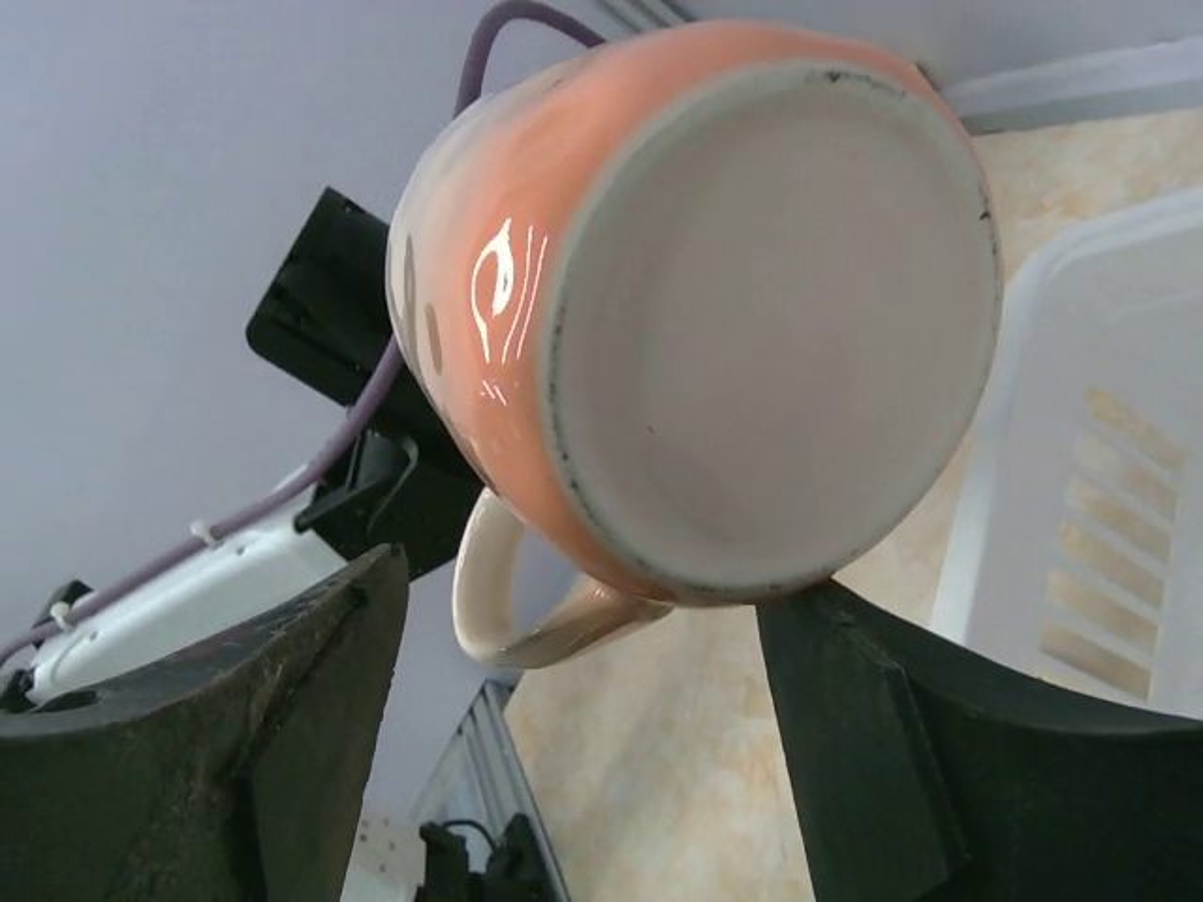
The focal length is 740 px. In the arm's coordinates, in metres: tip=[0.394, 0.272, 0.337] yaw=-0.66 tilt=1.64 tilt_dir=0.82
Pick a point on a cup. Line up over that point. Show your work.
Cup: pixel (696, 282)
Spot straight below the gripper: right of the image
Gap right in the image ≈ 0.064 m (measured parallel to the ground, though from here the point appears left of the landing spot)
Gap up in the image ≈ -0.015 m
Image right, in the arm's axes = (cos(yaw), sin(yaw)) = (cos(-0.66), sin(-0.66)) = (0.790, -0.613)
Image up, in the arm's axes = (-sin(yaw), cos(yaw)) = (0.613, 0.790)
Move = gap right · image right + gap up · image up = 0.064 · (0.790, -0.613) + (-0.015) · (0.613, 0.790) = (0.041, -0.051) m
Goal = tip + move = (0.394, 0.272) + (0.041, -0.051) = (0.435, 0.221) m
Distance to move = √(0.041² + (-0.051)²) = 0.065 m
Already lined up (within 0.02 m)? 0.065 ≥ 0.02, so no
